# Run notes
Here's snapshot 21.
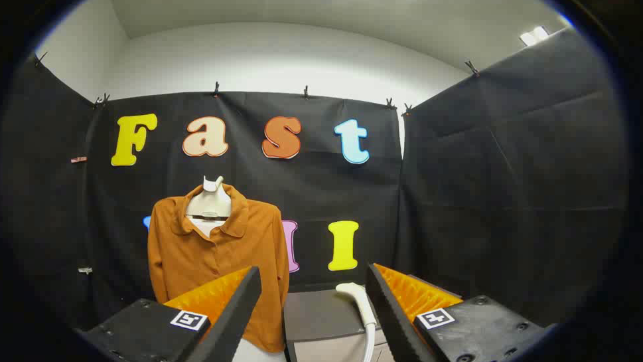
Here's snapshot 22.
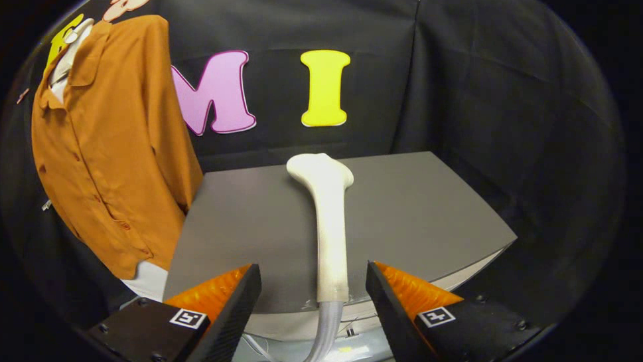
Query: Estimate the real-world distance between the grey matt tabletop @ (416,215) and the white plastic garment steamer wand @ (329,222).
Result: My estimate is 14.9 centimeters.
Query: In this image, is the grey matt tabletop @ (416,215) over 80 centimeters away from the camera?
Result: No
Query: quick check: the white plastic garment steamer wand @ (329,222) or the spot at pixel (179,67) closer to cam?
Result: The white plastic garment steamer wand @ (329,222) is closer to the camera.
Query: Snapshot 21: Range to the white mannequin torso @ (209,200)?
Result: Close to 57.4 centimeters.
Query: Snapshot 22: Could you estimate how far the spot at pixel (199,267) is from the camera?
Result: Estimated at 22.7 centimeters.
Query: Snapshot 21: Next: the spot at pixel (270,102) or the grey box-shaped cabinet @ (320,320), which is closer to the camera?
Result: The grey box-shaped cabinet @ (320,320), I think.
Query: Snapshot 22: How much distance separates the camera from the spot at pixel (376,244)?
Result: About 27.0 centimeters.
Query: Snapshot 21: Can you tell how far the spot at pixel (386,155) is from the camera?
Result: Its depth is about 121.0 centimeters.
